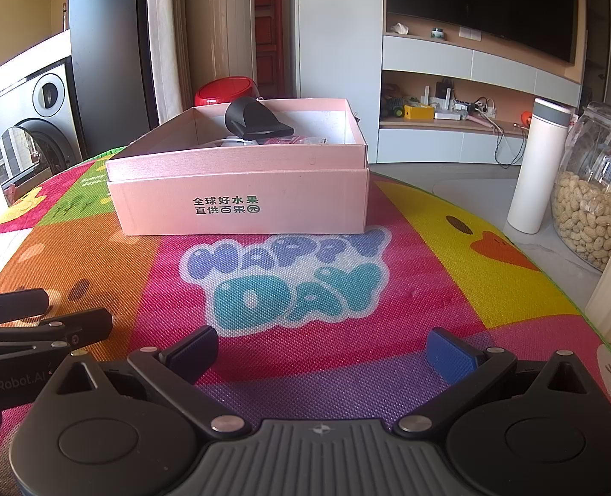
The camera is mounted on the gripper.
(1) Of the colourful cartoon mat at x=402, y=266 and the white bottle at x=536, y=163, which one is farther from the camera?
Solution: white bottle
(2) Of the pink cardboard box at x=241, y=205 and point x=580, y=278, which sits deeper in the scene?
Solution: point x=580, y=278
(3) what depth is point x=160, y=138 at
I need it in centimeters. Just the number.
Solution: 29.3
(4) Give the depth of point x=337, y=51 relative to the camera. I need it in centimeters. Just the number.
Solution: 150.5
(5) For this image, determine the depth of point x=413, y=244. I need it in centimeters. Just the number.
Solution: 21.9
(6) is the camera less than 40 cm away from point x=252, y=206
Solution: Yes.
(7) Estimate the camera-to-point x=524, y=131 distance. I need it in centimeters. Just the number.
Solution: 201.4
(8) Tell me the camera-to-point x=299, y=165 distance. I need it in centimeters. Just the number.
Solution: 20.3
